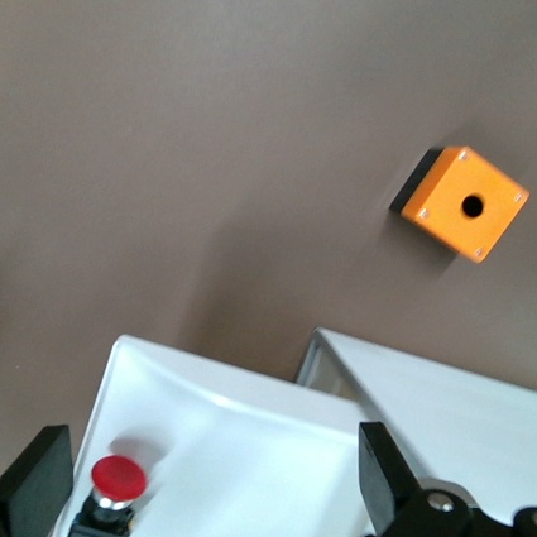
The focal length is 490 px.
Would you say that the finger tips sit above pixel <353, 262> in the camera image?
No.
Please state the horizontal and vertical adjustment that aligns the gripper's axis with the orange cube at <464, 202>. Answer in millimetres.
Move the gripper 206 mm right and 74 mm up.
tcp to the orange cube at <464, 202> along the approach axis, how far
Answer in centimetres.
Roughly 27.5 cm ahead of the tips.
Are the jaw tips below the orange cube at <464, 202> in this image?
Yes.
